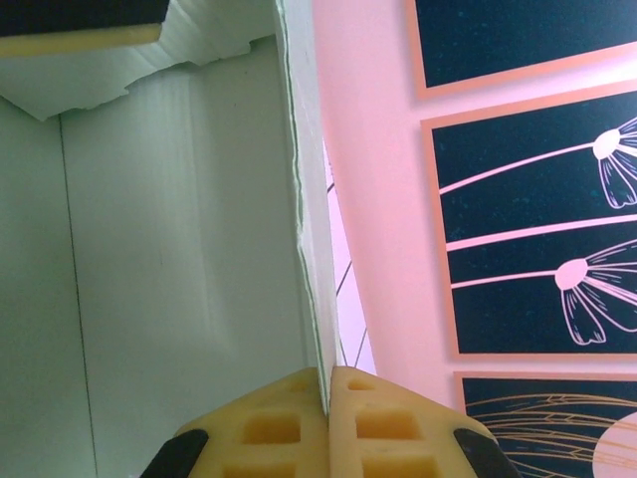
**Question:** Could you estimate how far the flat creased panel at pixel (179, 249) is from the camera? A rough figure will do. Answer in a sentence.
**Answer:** The camera is separated from the flat creased panel at pixel (179, 249) by 15 cm.

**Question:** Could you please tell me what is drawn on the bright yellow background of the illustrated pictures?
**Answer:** The background of the pictures is actually dark navy rather than bright yellow, and it shows pale pink flowers on long stems, among other line drawings.

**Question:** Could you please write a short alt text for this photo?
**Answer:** A yellow gripper closes around the edge of a pale panel next to a pink surface with dark illustrated pictures.

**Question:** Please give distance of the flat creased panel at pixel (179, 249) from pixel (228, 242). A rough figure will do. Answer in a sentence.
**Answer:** Going straight from the flat creased panel at pixel (179, 249) to pixel (228, 242) covers 2 cm.

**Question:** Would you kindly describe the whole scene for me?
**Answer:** Two yellow gripper fingers with rectangular openings meet at the bottom of the view, around the edge of a thin white panel. To the left are pale, greenish-white surfaces with a torn-looking edge near the top, where a dark object with a yellowish edge also shows. To the right is a pink surface with dark, orange-bordered pictures of flowers and other line art.

